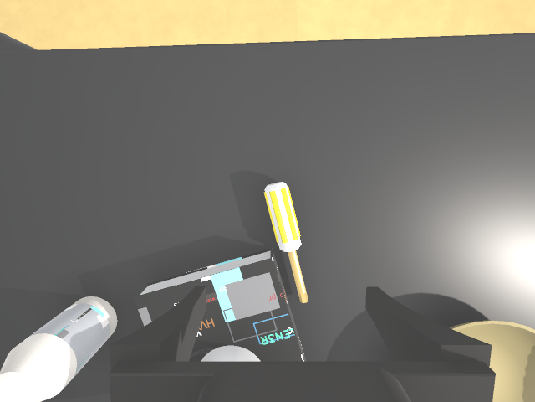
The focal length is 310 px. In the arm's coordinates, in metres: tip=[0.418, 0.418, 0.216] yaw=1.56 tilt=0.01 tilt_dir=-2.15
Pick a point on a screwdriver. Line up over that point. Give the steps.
Screwdriver: at (286, 229)
Where the gripper would land: (278, 237)
Error right in the image: about 0.007 m
Error up in the image: about 0.009 m
Image right, in the arm's axes = (cos(yaw), sin(yaw)) = (cos(1.56), sin(1.56)) = (0.011, 1.000)
Image up, in the arm's axes = (-sin(yaw), cos(yaw)) = (-1.000, 0.011)
Move = error right * image right + error up * image up = 0.007 * (0.011, 1.000) + 0.009 * (-1.000, 0.011) = (-0.009, 0.007) m
Target = tip + move = (0.418, 0.418) + (-0.009, 0.007) = (0.409, 0.425) m
Distance to move = sqrt((-0.009)^2 + 0.007^2) = 0.011 m
Already lined up (within 0.02 m)? 0.011 < 0.02, so yes
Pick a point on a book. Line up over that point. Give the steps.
Book: at (233, 307)
Where the gripper would land: (278, 237)
Error right in the image: about -0.039 m
Error up in the image: about -0.059 m
Image right, in the arm's axes = (cos(yaw), sin(yaw)) = (cos(1.56), sin(1.56)) = (0.011, 1.000)
Image up, in the arm's axes = (-sin(yaw), cos(yaw)) = (-1.000, 0.011)
Move = error right * image right + error up * image up = -0.039 * (0.011, 1.000) + (-0.059) * (-1.000, 0.011) = (0.059, -0.040) m
Target = tip + move = (0.418, 0.418) + (0.059, -0.040) = (0.477, 0.378) m
Distance to move = sqrt(0.059^2 + (-0.040)^2) = 0.071 m
Already lined up (within 0.02 m)? 0.071 >= 0.02, so no
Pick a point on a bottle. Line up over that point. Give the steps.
Bottle: at (56, 352)
Where the gripper would land: (278, 237)
Error right in the image: about -0.166 m
Error up in the image: about -0.072 m
Image right, in the arm's axes = (cos(yaw), sin(yaw)) = (cos(1.56), sin(1.56)) = (0.011, 1.000)
Image up, in the arm's axes = (-sin(yaw), cos(yaw)) = (-1.000, 0.011)
Move = error right * image right + error up * image up = -0.166 * (0.011, 1.000) + (-0.072) * (-1.000, 0.011) = (0.070, -0.167) m
Target = tip + move = (0.418, 0.418) + (0.070, -0.167) = (0.488, 0.251) m
Distance to move = sqrt(0.070^2 + (-0.167)^2) = 0.181 m
Already lined up (within 0.02 m)? 0.181 >= 0.02, so no
